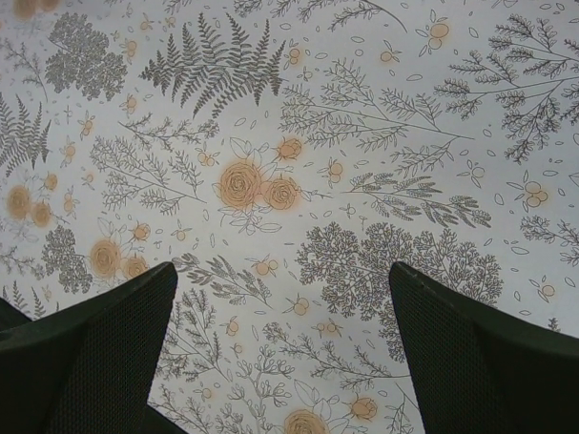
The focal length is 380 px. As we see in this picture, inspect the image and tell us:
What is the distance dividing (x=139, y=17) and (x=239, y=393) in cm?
38.3

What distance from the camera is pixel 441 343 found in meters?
0.101

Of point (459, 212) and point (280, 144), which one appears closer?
point (459, 212)

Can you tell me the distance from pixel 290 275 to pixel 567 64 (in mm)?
253

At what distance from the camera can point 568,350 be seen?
67mm

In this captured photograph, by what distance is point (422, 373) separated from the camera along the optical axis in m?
0.115

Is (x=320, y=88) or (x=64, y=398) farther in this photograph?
(x=320, y=88)

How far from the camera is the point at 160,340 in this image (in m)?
0.130

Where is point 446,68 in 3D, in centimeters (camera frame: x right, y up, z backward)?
(11.9, 11.3, -28.5)

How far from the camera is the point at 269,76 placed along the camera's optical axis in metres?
0.333

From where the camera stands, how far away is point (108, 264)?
38.5cm

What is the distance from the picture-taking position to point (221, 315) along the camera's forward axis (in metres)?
0.339

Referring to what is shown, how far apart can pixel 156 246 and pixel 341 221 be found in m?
0.184

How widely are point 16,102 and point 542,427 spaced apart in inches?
21.83

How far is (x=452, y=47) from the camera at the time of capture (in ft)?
0.933

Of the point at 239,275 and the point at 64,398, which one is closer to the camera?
the point at 64,398

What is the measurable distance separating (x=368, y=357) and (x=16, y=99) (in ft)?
1.589

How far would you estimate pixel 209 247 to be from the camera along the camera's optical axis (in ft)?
1.135

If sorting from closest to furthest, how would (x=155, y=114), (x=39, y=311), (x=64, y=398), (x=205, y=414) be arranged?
(x=64, y=398) < (x=205, y=414) < (x=155, y=114) < (x=39, y=311)

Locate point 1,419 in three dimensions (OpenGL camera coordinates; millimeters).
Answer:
(-48, -33, -61)

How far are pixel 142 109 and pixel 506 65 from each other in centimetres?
32.4

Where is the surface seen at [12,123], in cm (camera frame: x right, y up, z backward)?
(-33.1, 11.2, -44.1)

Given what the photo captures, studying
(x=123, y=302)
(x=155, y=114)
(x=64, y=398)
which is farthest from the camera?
(x=155, y=114)
